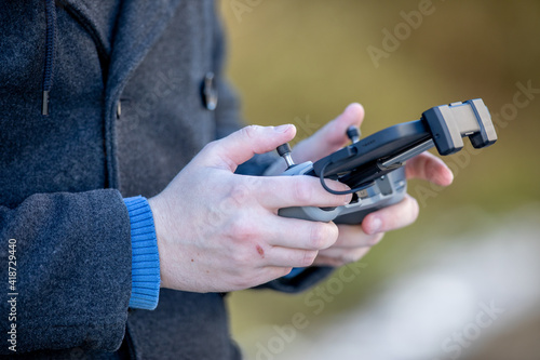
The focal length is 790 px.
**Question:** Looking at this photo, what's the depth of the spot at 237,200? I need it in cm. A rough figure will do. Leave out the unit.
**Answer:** 54

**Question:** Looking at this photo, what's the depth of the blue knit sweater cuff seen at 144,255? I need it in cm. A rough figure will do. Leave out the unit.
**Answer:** 56

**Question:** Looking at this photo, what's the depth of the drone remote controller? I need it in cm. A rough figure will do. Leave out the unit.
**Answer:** 54

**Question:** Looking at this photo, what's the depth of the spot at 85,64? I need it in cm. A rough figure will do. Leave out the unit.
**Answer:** 60

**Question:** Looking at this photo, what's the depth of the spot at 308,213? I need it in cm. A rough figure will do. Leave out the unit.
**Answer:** 54

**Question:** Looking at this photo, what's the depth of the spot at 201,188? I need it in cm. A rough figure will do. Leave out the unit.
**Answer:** 54

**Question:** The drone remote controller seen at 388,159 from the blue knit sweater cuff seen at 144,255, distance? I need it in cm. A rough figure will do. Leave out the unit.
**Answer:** 18

